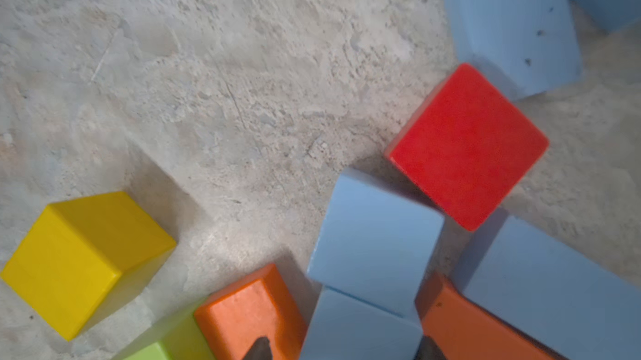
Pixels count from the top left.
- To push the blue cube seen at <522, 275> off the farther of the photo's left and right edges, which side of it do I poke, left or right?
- Right
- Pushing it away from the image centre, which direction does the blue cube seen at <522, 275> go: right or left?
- Right
